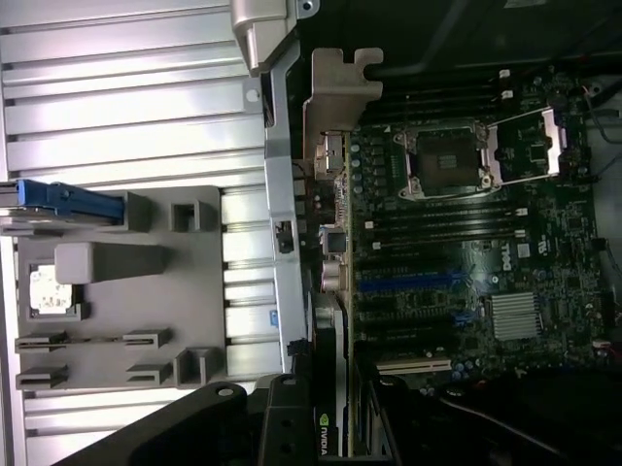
What is the depth value of the gpu seen at (334, 359)?
Answer: 13.8 cm.
Let me know the depth of point (77, 21).
Answer: 41.6 cm.
need distance point (70, 276) to the gpu seen at (334, 359)
Answer: 21.4 cm.
